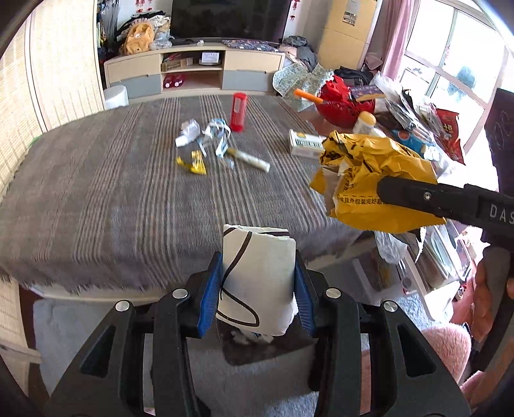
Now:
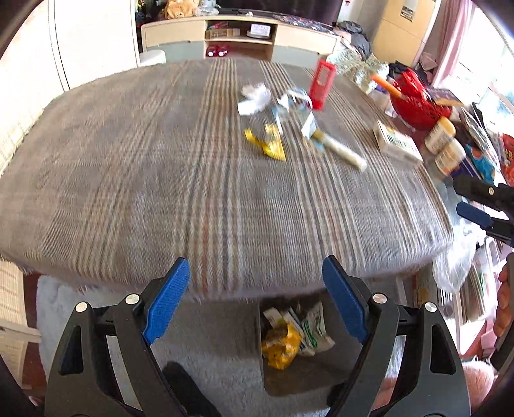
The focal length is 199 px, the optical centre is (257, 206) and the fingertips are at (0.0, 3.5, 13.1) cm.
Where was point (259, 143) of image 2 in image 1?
[187, 165]
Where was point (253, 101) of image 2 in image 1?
[185, 136]
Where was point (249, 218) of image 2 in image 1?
[180, 212]
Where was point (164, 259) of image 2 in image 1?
[131, 241]
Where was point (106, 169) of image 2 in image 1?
[91, 194]
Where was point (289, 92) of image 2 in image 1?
[211, 124]
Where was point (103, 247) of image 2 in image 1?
[94, 241]
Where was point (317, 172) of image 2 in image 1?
[229, 178]
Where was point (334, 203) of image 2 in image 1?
[239, 197]
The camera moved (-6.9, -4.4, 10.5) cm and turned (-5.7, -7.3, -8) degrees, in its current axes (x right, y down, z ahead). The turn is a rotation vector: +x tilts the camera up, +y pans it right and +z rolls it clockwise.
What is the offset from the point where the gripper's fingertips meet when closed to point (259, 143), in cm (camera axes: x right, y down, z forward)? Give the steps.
Same point in image 1: (187, 165)
Lens distortion: too large to triangulate
Estimated depth ≈ 23.6 cm
Right of the camera ≈ 0.3 cm
Down from the camera ≈ -7.8 cm
Offset = (right, down, depth) − fingertips = (0.3, -7.8, 23.6) − (0.0, 3.5, 13.1) = (0.3, -11.3, 10.5) cm
Is that point where the fingertips would close? no
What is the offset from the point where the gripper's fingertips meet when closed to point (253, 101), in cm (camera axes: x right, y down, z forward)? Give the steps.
Same point in image 1: (185, 136)
Lens distortion: too large to triangulate
Estimated depth ≈ 26.0 cm
Right of the camera ≈ -0.5 cm
Down from the camera ≈ -15.4 cm
Offset = (right, down, depth) − fingertips = (-0.5, -15.4, 26.0) − (0.0, 3.5, 13.1) = (-0.5, -18.9, 12.9) cm
Is that point where the fingertips would close? no
